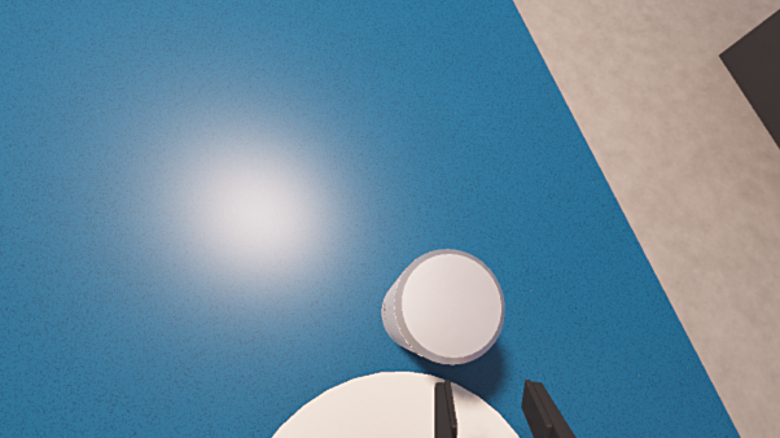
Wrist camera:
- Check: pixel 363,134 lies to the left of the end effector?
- yes
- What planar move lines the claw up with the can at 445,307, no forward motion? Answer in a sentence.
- In the wrist camera view, aligning the jaws with the can at 445,307 takes a move of 1 cm to the left and 0 cm up.
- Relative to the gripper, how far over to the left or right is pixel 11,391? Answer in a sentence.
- Lining my fingers up with pixel 11,391 takes a sideways move of 33 cm to the left.
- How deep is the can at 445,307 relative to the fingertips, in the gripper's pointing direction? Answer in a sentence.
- Moving straight along its axis, the tool tip reaches the level of the can at 445,307 after 6 cm.
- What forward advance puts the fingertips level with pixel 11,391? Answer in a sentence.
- The remaining forward travel before the fingers are even with pixel 11,391 is 9 cm.
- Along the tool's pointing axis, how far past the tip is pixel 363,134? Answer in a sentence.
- Projected onto the approach axis, the distance from the fingertips to pixel 363,134 comes to 26 cm.
